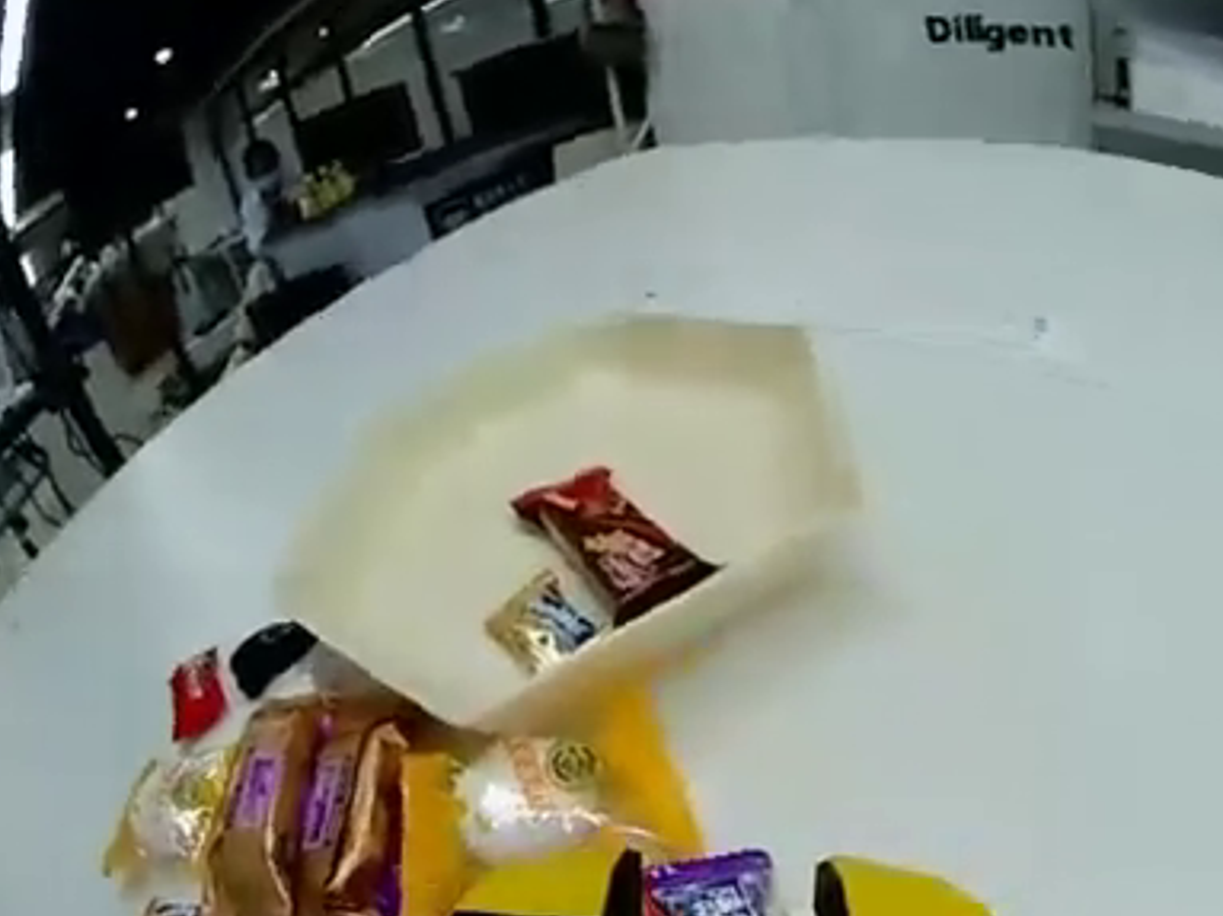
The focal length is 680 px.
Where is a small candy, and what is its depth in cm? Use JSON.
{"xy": [538, 623], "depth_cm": 19.4}
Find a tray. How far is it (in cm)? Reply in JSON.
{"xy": [710, 416], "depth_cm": 26.9}
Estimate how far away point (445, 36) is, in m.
2.842
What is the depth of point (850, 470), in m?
0.182
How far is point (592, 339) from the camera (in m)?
0.307
